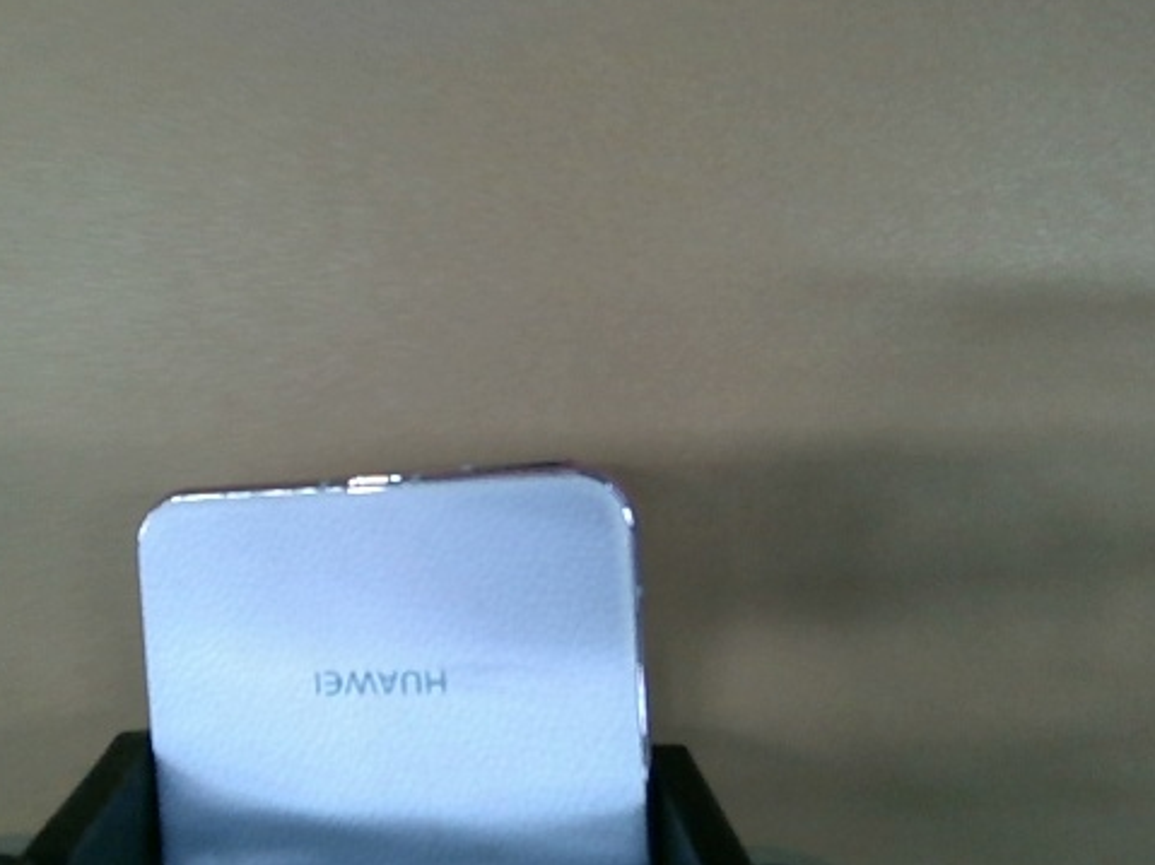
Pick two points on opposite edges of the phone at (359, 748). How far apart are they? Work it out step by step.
Actual span ≈ 7.1 cm
Edge pixels: (158, 760), (644, 733)
Span in the image = √((644 - 158)² + (760 - 733)²) = 487 px
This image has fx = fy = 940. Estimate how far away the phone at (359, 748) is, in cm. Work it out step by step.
Distance from the camera = focal length · actual span / span in the image = 940 · 7.1 / 487 = 13.7 cm
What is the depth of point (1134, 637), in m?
0.16
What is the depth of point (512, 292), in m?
0.16
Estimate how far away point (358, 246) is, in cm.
15.6
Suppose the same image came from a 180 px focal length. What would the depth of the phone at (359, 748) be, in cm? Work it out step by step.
Distance from the camera = focal length · actual span / span in the image = 180 · 7.1 / 487 = 2.6 cm
